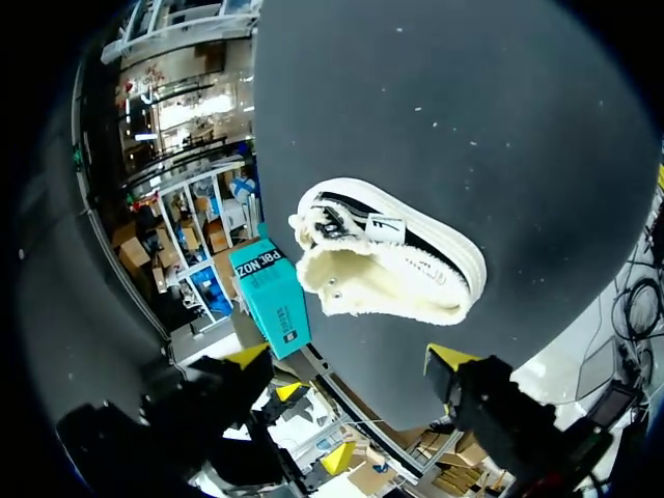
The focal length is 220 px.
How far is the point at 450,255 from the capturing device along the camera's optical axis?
16.2cm

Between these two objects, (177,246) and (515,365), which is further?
(177,246)

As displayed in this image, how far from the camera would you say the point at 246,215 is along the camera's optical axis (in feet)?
7.723

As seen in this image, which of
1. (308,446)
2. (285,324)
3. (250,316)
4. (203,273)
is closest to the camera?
(285,324)

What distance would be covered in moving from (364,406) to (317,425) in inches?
76.66

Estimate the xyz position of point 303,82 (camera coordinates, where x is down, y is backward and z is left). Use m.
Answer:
(-0.286, -0.245, 0.067)

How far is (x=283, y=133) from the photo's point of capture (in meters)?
0.350

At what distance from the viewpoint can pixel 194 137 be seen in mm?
2897

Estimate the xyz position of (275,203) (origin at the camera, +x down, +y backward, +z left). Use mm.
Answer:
(-158, -520, 181)

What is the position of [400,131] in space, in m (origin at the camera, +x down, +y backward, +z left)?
(-0.132, -0.179, -0.053)

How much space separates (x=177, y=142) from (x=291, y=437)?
5455 millimetres

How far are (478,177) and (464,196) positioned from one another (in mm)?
23

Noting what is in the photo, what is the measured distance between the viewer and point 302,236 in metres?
0.242

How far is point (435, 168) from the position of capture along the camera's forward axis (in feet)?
0.566

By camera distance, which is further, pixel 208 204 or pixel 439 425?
pixel 208 204

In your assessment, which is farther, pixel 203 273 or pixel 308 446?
pixel 203 273

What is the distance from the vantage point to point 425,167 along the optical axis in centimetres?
17.9

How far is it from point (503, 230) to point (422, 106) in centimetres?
13.0

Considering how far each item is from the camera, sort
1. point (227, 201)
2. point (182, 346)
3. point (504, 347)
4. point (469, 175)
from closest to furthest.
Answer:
point (469, 175), point (504, 347), point (227, 201), point (182, 346)

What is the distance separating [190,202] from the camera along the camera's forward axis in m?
2.027

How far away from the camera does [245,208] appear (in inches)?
89.92

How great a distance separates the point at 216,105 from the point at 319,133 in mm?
4429

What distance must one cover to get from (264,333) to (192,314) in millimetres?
3958
